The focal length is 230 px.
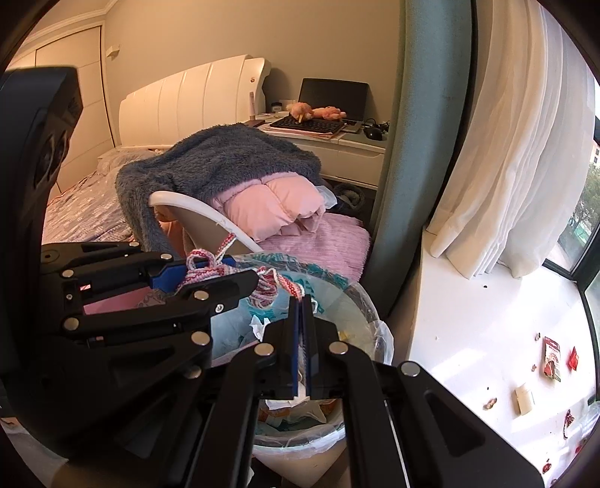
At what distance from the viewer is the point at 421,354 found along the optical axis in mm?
309

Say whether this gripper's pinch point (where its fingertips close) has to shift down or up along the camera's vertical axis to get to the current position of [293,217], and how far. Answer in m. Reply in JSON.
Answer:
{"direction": "up", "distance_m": 0.091}

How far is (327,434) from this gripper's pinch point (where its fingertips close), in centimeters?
13.9

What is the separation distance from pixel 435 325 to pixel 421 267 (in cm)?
14.8

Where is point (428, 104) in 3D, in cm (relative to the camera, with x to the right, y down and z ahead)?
(26.0, -28.6, 33.4)

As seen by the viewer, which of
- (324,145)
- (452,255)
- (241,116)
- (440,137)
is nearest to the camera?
(440,137)

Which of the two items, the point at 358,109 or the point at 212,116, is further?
the point at 212,116

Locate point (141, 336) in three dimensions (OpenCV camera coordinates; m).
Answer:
(-0.058, 0.032, 0.066)

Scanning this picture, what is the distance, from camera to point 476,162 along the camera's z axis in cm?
36.1

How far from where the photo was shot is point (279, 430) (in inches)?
9.70

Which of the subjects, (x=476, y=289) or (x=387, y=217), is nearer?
(x=476, y=289)

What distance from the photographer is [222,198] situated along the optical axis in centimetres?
42.6

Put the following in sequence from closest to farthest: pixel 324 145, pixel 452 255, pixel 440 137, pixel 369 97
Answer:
pixel 440 137 → pixel 452 255 → pixel 324 145 → pixel 369 97

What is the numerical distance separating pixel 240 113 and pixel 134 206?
93.6cm

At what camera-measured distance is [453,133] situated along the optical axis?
1.222 ft

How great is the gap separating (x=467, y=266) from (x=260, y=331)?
45.9 centimetres

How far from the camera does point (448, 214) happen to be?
47.7 centimetres

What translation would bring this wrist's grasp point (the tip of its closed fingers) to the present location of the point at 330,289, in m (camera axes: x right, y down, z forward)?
(0.044, 0.021, 0.185)

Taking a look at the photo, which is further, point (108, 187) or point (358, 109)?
point (108, 187)

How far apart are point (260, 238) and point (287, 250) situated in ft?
0.434

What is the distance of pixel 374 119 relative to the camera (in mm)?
832

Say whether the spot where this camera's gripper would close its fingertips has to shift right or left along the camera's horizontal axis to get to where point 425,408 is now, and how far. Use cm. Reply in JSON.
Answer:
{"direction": "right", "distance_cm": 3.6}

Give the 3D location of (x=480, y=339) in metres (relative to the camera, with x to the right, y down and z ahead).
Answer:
(0.351, 0.175, 0.310)

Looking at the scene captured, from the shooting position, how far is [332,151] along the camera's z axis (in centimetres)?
68.7

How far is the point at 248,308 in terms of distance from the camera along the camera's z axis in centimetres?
33.6

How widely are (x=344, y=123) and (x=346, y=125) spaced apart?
0.014 meters

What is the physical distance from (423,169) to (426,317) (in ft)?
1.031
